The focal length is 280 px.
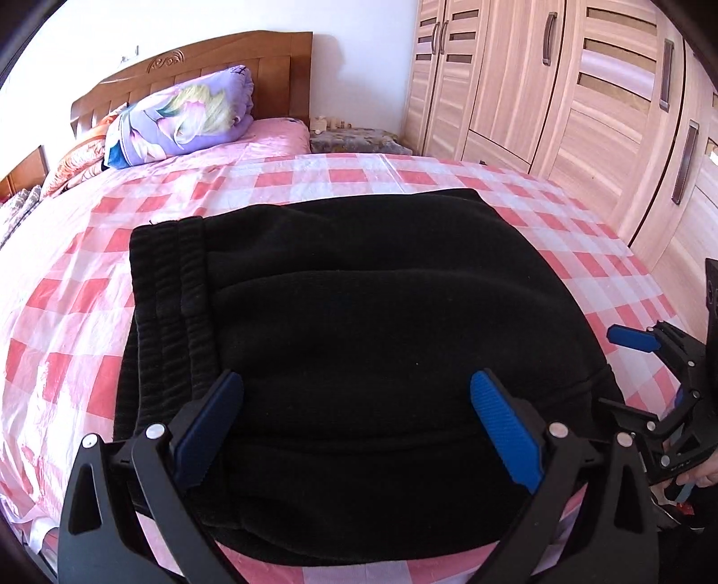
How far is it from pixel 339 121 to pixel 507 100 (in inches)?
44.44

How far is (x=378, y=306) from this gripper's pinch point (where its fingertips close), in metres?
0.032

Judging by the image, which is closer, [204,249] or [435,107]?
[204,249]

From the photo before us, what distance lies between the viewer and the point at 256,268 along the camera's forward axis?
13.8cm

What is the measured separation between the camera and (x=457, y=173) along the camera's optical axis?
1.536 feet

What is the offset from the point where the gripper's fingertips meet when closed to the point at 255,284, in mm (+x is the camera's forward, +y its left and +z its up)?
(0, 51, 41)

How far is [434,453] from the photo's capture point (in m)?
0.098

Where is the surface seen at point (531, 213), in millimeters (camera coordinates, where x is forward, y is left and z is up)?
(395, -297, 143)

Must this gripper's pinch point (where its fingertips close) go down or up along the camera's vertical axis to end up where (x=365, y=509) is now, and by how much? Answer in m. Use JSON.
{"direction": "down", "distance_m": 0.048}

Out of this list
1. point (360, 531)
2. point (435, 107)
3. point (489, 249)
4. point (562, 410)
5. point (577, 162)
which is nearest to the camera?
point (360, 531)

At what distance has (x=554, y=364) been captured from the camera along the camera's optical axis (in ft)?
0.396

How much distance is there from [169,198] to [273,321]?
0.400 metres

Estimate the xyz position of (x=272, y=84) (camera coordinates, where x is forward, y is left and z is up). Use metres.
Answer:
(1.143, 0.475, 1.168)

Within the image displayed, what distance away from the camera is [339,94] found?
1391mm

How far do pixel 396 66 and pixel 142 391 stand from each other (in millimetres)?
1925

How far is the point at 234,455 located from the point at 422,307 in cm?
11.1

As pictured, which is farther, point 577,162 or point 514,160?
point 514,160

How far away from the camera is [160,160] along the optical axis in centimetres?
84.0

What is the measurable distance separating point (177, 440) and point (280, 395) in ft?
0.167

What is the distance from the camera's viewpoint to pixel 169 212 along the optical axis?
32.6 cm

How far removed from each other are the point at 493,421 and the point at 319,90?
184.6cm

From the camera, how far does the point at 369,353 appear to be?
0.123 meters

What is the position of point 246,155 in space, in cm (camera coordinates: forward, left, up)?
(80.5, 38.2, 48.2)

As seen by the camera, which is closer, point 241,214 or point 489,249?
point 241,214

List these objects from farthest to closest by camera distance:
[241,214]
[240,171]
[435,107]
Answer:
[435,107]
[240,171]
[241,214]

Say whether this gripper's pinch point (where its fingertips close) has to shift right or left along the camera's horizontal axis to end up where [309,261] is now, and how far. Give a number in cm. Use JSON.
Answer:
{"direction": "left", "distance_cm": 2.6}

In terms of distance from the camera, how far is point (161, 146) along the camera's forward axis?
2.611 feet
